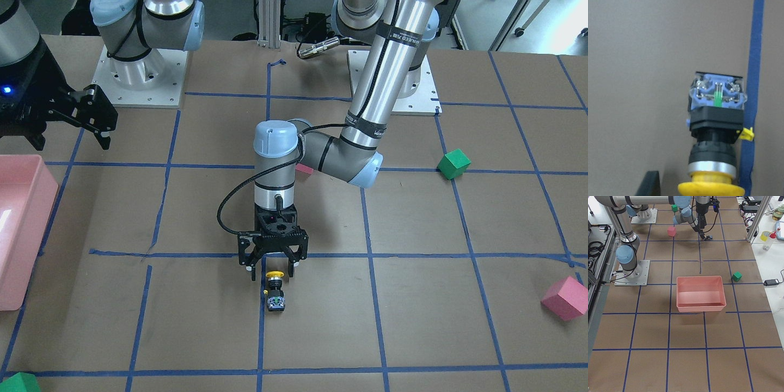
the button @ (716, 139) L-R distance from jaws:
0.4 centimeters left
tool-frame up/down offset to the button @ (716, 139):
3.0 centimeters up
